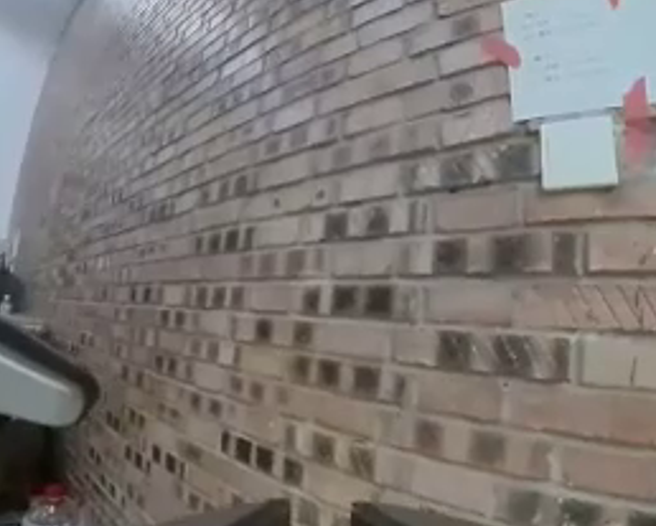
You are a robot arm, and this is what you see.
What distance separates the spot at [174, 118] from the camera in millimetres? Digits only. 1128
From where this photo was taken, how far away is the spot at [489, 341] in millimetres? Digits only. 444
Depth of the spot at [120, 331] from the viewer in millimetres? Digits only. 1133
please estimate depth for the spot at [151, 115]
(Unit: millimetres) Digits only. 1268
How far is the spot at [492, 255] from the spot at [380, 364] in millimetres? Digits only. 217
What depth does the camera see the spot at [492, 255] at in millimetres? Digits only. 464
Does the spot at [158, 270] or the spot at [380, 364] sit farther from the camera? spot at [158, 270]
